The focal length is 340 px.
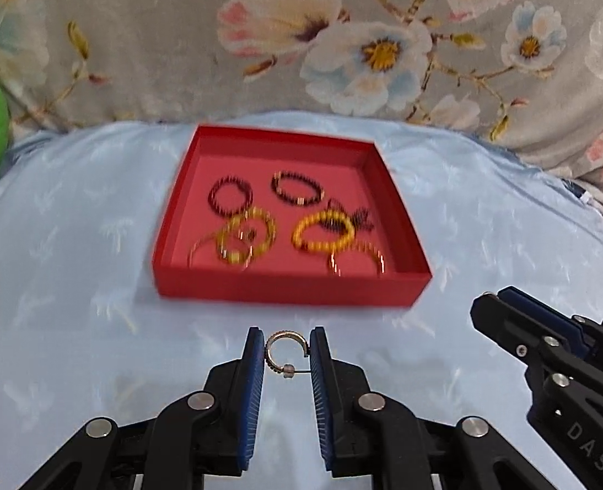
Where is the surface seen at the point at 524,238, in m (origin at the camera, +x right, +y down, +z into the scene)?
(0.353, -0.011, 0.453)

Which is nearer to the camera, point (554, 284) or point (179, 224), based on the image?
point (179, 224)

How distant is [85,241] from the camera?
30.4 cm

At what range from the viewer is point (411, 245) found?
0.331 m

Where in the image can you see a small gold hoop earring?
(283,351)

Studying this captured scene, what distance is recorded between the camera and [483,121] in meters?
0.614

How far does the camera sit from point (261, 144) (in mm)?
442

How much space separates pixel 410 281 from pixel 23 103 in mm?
654

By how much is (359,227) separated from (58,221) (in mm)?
352

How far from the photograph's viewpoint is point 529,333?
0.120m

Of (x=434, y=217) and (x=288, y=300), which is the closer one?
(x=288, y=300)

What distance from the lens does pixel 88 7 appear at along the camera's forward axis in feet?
1.045

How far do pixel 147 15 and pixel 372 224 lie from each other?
16.73 inches

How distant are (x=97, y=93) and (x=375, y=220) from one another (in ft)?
1.560

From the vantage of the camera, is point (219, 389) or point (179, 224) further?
point (179, 224)

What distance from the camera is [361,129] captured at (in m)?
0.528

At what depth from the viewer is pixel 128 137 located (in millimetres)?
437

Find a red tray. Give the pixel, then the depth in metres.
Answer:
[285, 287], 0.278 metres

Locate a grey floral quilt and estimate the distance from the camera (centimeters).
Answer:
[285, 1], 39.3 centimeters

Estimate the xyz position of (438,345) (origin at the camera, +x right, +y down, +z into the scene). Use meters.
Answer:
(0.130, 0.094, 0.291)
